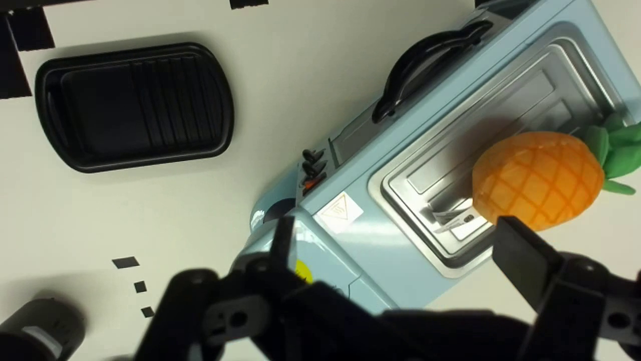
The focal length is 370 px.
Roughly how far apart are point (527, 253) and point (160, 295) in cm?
61.0

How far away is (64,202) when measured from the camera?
1.816ft

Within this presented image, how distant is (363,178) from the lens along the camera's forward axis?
1.145 feet

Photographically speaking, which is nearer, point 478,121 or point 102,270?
point 478,121

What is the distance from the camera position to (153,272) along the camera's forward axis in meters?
0.597

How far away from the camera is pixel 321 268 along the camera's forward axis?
1.211ft

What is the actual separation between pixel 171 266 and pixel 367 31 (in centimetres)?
46.7

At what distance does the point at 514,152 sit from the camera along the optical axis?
293 mm

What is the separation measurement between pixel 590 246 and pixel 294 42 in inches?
22.81

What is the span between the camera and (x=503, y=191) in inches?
11.55

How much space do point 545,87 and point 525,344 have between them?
32.8cm

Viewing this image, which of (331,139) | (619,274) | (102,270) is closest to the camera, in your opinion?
(331,139)

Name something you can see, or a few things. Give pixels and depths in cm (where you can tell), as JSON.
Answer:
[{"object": "metal tray", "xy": [425, 185], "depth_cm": 36.0}, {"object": "yellow sticker", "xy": [303, 271]}]

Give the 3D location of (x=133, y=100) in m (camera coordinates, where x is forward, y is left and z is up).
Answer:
(0.509, 0.260, 0.112)

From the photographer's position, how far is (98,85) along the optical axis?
0.501 meters

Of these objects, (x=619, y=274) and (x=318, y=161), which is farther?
(x=619, y=274)

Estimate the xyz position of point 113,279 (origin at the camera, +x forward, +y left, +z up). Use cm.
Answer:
(59.8, 33.9, -16.0)

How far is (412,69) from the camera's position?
0.339 metres
